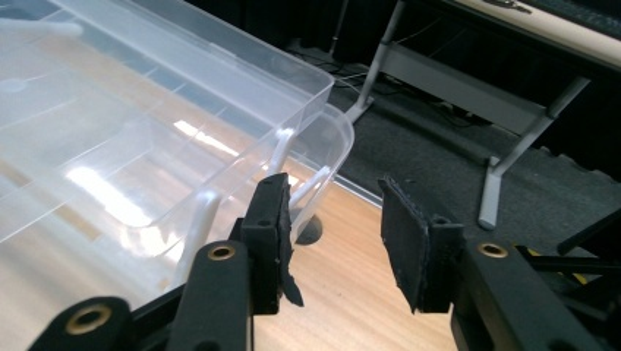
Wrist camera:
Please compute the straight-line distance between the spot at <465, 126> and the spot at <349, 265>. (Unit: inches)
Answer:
70 in
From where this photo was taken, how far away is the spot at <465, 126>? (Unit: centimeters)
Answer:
185 cm
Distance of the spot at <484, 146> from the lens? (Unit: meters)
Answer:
1.75 m
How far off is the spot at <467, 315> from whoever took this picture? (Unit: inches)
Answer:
3 in
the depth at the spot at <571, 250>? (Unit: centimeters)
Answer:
114 cm
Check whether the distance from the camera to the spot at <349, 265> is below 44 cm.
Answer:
Yes
